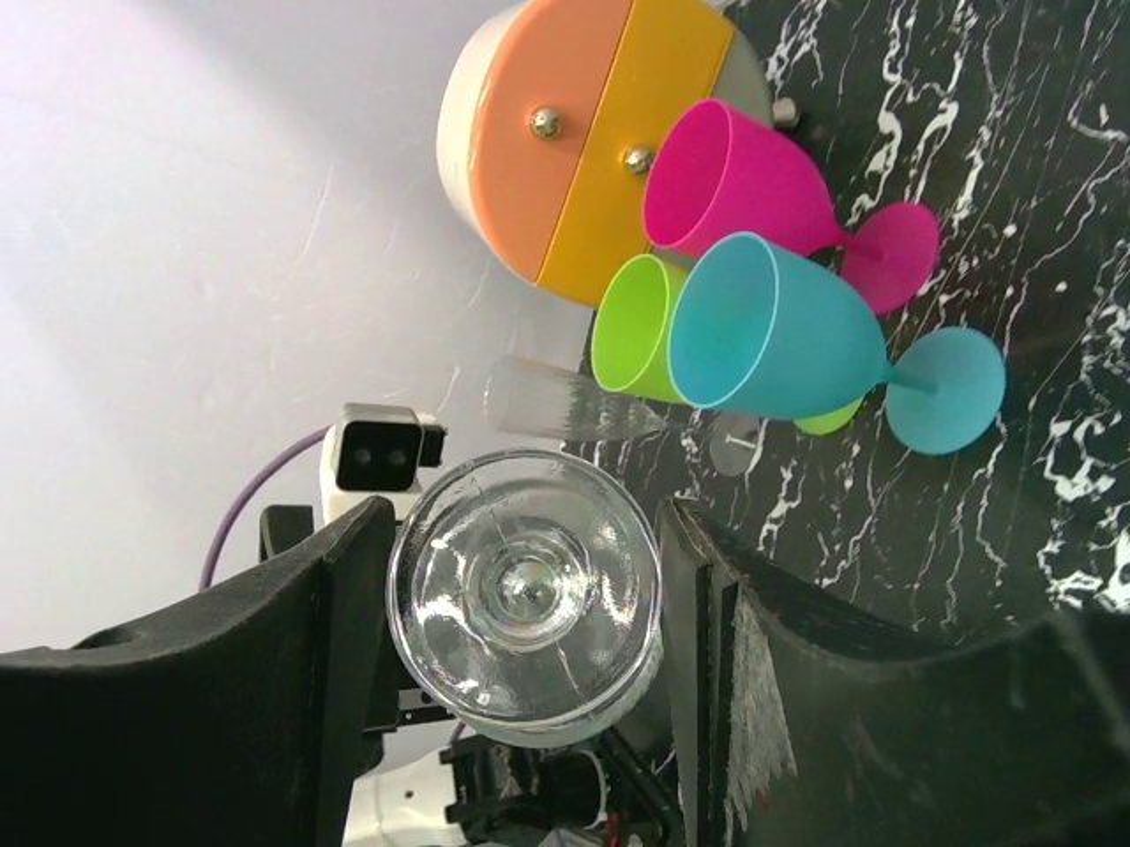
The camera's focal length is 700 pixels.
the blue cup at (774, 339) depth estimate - 11.7 inches
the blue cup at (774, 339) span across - 4.1 inches
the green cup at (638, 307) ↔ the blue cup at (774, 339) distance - 6.0 inches
